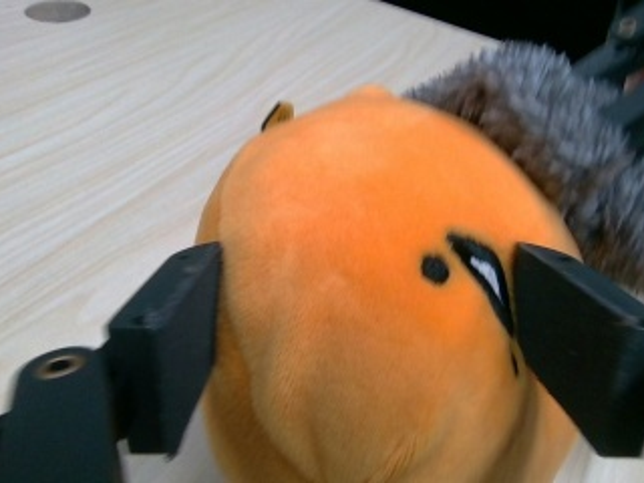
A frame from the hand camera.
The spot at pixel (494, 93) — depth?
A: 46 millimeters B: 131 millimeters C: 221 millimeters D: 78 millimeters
B
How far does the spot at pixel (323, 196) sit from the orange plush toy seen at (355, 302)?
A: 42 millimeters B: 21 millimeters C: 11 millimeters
B
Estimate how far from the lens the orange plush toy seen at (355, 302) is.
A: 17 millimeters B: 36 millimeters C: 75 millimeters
C
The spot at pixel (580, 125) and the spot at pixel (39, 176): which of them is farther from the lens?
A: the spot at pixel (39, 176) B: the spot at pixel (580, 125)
A
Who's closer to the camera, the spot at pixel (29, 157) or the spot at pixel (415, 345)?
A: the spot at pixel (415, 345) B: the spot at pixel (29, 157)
A
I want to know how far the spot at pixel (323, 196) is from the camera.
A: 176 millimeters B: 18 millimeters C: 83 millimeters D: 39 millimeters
C
